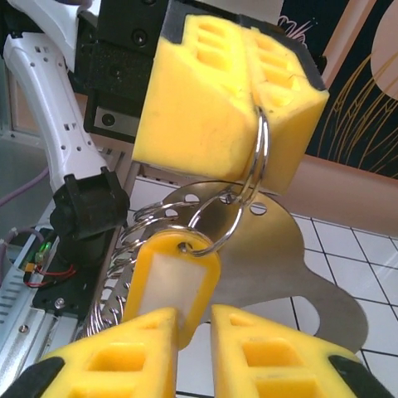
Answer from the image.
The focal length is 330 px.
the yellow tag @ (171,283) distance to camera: 10 cm
